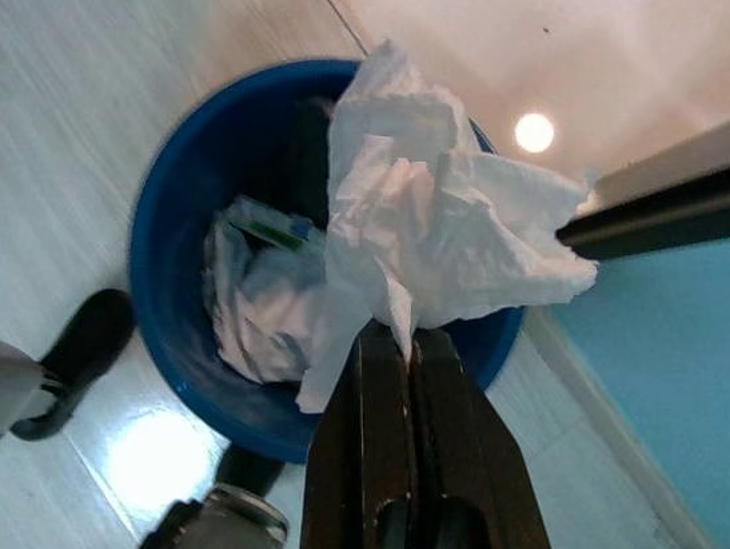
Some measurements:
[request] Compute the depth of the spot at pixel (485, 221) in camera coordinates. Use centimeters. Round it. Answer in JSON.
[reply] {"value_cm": 9}
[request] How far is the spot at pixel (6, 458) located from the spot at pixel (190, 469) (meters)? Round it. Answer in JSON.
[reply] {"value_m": 0.20}
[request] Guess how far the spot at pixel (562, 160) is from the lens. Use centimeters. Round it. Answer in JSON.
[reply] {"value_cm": 71}
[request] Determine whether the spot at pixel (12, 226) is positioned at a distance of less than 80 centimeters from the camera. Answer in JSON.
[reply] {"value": true}
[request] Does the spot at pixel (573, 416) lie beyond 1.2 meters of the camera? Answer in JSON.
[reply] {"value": false}
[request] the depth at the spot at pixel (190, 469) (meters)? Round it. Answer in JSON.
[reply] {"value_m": 0.63}
